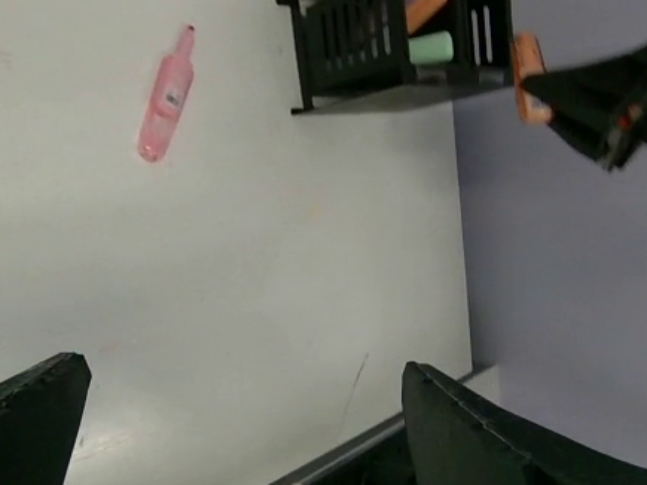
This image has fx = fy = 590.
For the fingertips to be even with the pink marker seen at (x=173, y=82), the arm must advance 33.9 cm.
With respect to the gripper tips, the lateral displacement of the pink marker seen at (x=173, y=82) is 6.8 cm to the left.
